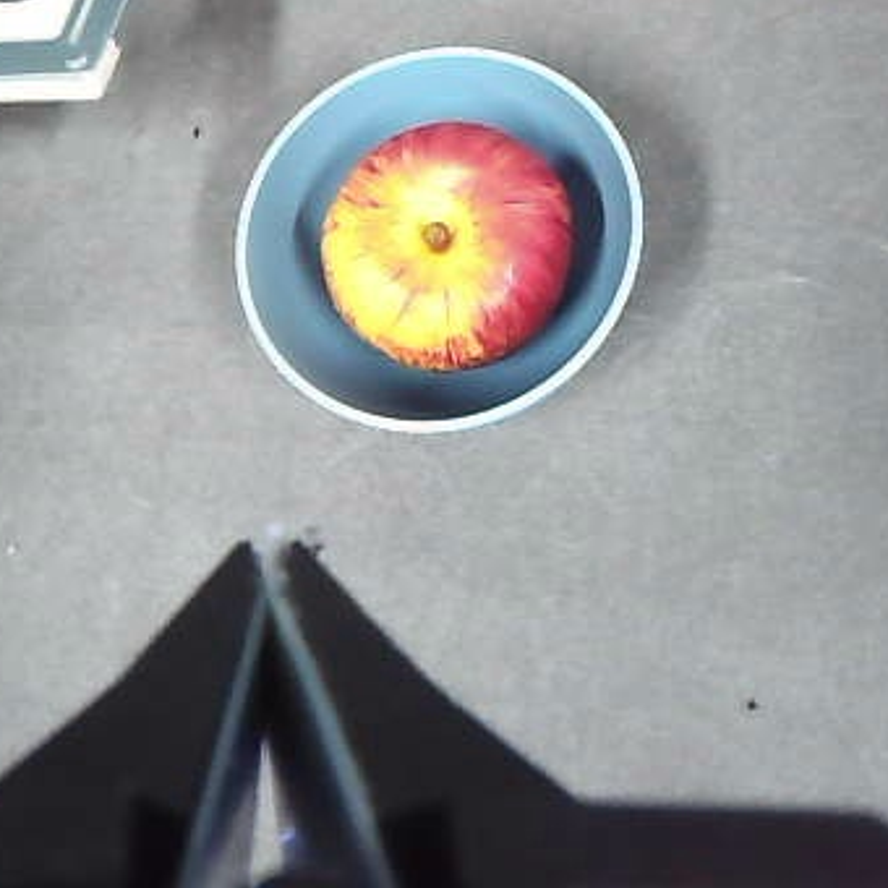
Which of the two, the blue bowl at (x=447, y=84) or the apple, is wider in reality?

The blue bowl.

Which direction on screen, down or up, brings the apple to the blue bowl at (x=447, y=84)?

Up.

